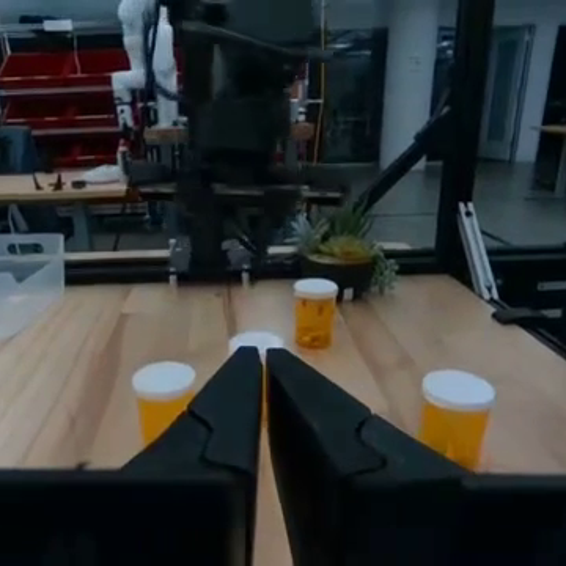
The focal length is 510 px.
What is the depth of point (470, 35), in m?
0.66
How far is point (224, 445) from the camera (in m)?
0.07
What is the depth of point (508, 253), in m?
0.77
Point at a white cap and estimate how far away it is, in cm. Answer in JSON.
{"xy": [456, 390], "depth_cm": 34.0}
